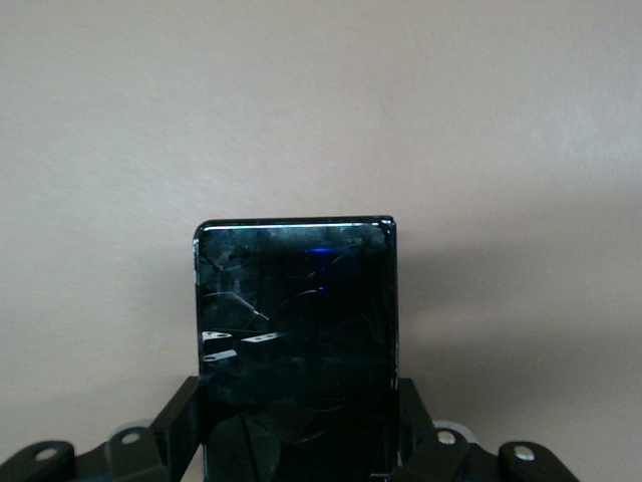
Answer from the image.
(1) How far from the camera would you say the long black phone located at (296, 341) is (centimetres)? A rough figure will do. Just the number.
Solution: 13
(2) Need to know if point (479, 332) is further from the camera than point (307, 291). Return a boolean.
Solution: true
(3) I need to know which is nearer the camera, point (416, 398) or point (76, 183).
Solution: point (416, 398)
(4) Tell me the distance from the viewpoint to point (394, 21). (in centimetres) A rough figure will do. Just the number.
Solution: 19
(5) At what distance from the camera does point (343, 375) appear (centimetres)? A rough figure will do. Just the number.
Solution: 13
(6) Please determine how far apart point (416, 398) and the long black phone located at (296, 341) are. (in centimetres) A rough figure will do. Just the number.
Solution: 5
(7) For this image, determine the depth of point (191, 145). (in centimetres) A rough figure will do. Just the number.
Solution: 18
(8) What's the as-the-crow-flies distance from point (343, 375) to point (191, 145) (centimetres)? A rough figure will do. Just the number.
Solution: 13
